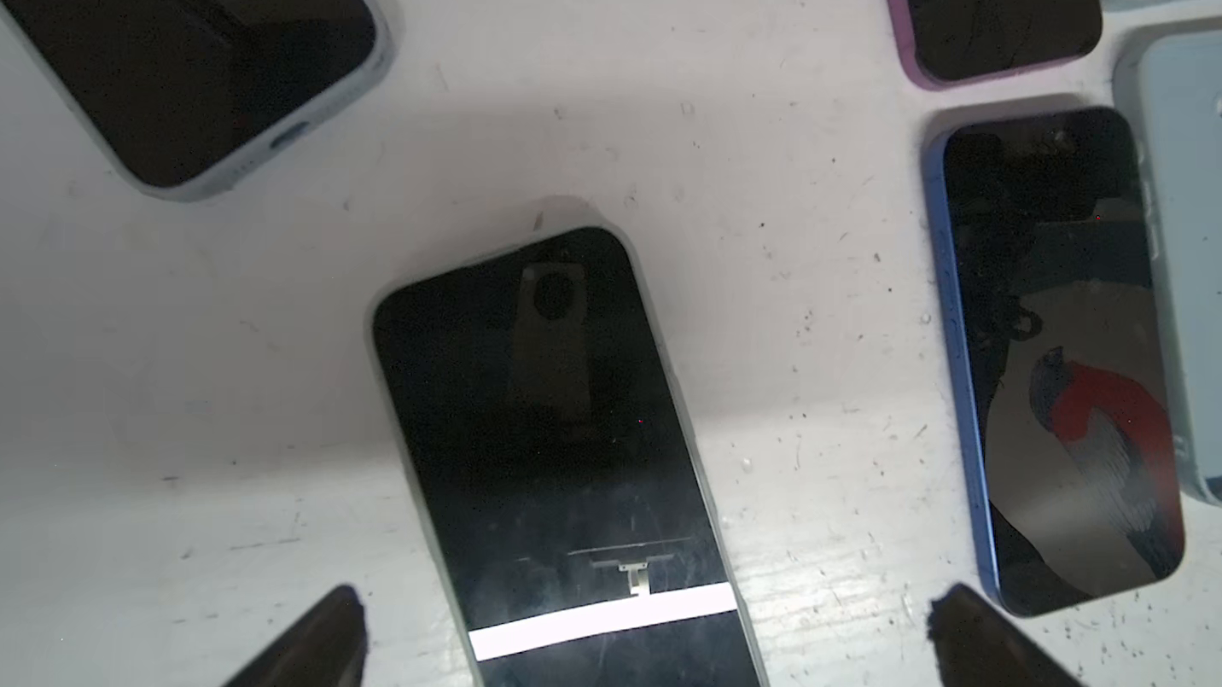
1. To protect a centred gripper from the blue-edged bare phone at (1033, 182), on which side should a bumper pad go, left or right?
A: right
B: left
A
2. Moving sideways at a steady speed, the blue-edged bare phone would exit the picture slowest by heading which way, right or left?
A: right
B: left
B
